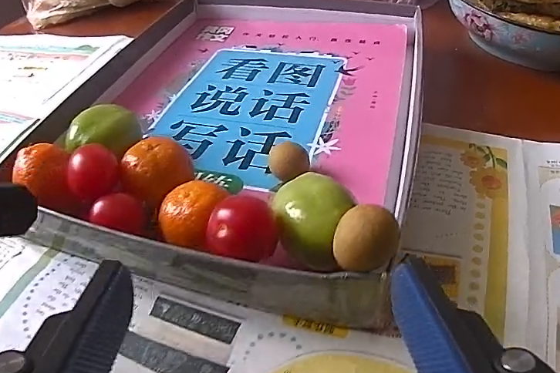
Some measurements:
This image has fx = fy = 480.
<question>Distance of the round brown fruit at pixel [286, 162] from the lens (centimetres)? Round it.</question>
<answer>26 cm</answer>
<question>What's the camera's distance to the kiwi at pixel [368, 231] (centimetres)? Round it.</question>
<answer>17 cm</answer>
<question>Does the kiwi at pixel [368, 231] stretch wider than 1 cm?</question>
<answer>yep</answer>
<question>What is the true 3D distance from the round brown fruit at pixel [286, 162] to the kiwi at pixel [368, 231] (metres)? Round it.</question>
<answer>0.09 m</answer>
